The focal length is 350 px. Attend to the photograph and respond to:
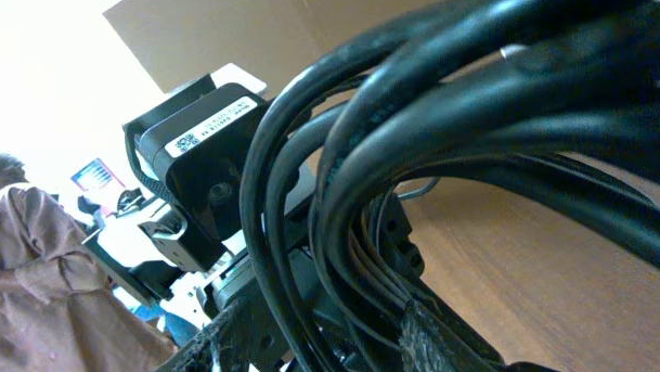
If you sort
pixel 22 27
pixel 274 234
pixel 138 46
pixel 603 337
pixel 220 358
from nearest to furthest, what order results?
pixel 220 358, pixel 274 234, pixel 603 337, pixel 138 46, pixel 22 27

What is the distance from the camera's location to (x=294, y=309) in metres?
0.116

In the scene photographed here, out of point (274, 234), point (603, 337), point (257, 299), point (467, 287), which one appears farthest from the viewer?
point (467, 287)

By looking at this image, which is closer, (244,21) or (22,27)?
(244,21)

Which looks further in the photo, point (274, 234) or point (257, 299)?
point (257, 299)

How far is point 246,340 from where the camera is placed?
0.284 feet

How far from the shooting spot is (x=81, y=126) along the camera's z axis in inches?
90.17

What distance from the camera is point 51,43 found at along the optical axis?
2103 mm

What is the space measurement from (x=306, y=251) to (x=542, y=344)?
1.727 feet

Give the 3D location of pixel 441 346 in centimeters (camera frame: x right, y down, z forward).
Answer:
(2.2, 3.1, 6.8)

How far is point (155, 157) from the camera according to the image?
0.112 meters

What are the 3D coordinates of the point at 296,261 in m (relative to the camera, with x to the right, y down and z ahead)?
(-0.014, 0.031, 0.145)

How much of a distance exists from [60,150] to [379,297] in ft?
9.396

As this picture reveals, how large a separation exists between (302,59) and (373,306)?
837 millimetres

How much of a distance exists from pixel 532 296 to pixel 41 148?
2.844m

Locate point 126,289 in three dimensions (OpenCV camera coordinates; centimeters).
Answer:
(-26.5, 13.4, 45.3)

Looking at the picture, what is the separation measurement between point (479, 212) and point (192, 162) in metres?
0.795

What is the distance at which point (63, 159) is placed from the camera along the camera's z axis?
92.00 inches

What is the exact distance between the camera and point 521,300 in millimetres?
581

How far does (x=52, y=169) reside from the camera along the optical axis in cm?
234.2

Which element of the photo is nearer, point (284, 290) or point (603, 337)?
point (284, 290)

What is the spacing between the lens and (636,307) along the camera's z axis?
0.488 metres

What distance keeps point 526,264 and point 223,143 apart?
26.23 inches
